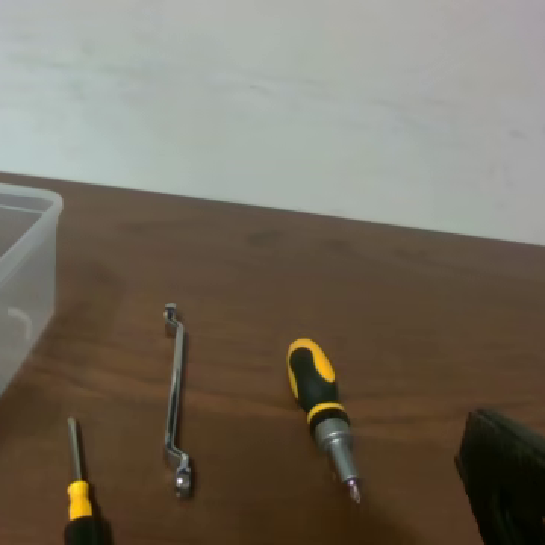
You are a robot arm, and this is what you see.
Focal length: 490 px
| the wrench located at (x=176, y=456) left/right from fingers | Left 2.7 cm |
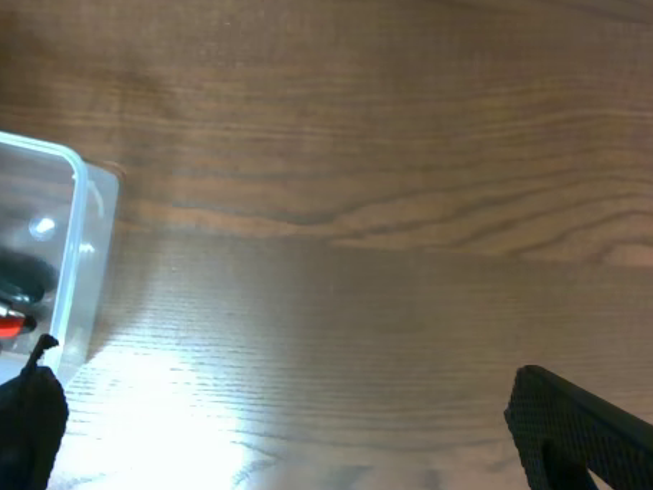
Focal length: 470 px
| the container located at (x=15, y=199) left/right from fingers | Left 21.3 cm |
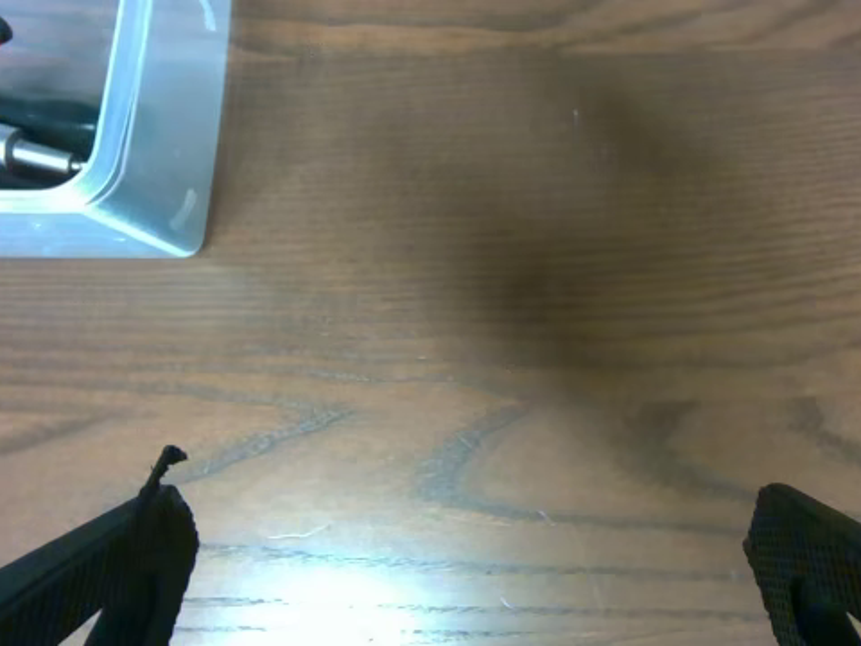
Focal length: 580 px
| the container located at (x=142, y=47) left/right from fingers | Left 11.6 cm |
